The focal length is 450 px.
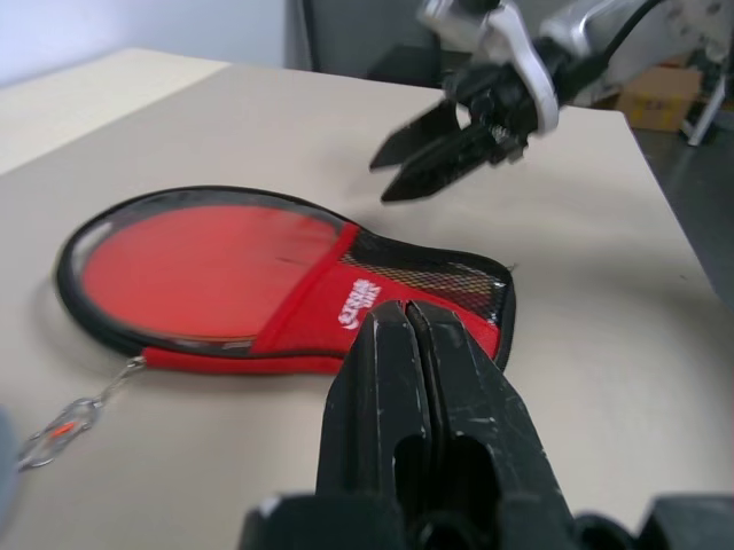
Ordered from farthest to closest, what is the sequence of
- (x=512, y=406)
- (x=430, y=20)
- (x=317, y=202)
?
(x=317, y=202) > (x=430, y=20) > (x=512, y=406)

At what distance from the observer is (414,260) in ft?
0.96

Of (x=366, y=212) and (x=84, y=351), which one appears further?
(x=366, y=212)

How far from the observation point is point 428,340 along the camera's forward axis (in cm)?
7.5

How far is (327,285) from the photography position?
269 millimetres

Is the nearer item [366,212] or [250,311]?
[250,311]

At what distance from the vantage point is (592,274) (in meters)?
0.32

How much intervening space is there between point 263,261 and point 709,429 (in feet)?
0.87

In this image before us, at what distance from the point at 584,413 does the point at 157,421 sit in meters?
0.21

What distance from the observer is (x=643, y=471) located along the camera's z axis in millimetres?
204

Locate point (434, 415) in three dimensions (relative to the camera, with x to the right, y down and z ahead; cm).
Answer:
(0.9, 1.9, 6.2)

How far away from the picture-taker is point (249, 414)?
22.0 centimetres

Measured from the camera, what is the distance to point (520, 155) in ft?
0.99

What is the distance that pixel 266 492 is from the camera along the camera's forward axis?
0.628ft

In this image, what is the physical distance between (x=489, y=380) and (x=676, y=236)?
387mm

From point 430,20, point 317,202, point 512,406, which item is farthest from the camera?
point 317,202

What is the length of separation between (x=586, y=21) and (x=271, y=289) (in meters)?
0.26

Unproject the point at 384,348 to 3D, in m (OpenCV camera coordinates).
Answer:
(0.003, 0.011, 0.072)

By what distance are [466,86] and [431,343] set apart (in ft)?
0.82

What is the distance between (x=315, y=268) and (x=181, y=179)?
0.676ft

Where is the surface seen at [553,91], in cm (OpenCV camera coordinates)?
(11.5, -11.6, 27.4)

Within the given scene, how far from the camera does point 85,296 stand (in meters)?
0.26

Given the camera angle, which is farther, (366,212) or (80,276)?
(366,212)
